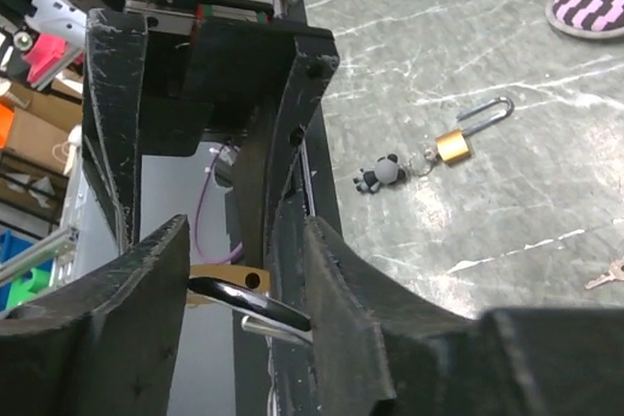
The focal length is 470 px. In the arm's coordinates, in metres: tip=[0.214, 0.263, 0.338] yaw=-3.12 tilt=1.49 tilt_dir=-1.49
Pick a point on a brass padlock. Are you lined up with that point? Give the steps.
Brass padlock: pixel (453, 149)
Going straight down, the gripper lands at: (519, 381)
Offset right in the picture ≈ 0.002 m
Offset up in the picture ≈ 0.212 m
Picture right, in the arm's axes = (cos(yaw), sin(yaw)) = (cos(-3.12), sin(-3.12)) = (-1.000, -0.022)
Picture up, in the arm's axes = (-sin(yaw), cos(yaw)) = (0.022, -1.000)
Move = offset right × picture right + offset up × picture up = 0.002 × (-1.000, -0.022) + 0.212 × (0.022, -1.000) = (0.003, -0.212) m
Target = tip + move = (0.214, 0.263) + (0.003, -0.212) = (0.217, 0.051) m
Distance to move = √(0.003² + (-0.212)²) = 0.212 m
Lined up (within 0.02 m)? 0.212 ≥ 0.02, so no
